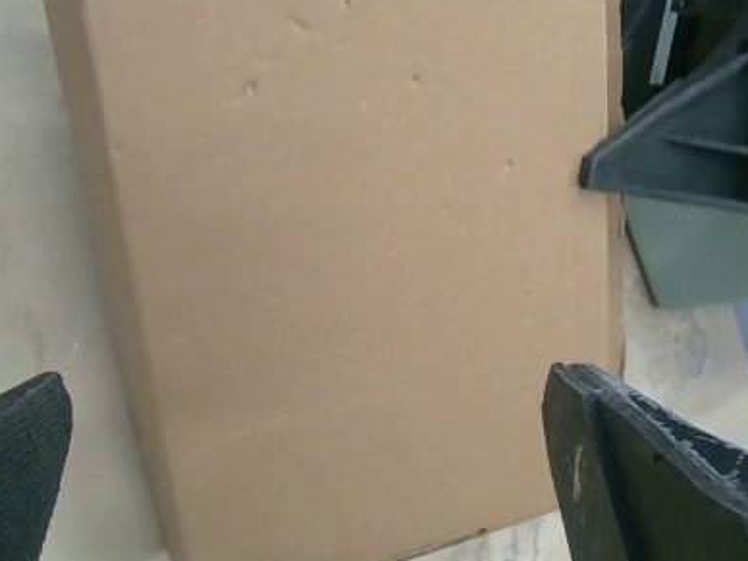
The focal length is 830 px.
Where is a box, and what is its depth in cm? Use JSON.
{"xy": [336, 41], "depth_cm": 26.4}
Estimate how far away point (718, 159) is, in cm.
33.1
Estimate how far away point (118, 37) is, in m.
0.240
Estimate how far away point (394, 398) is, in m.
0.307
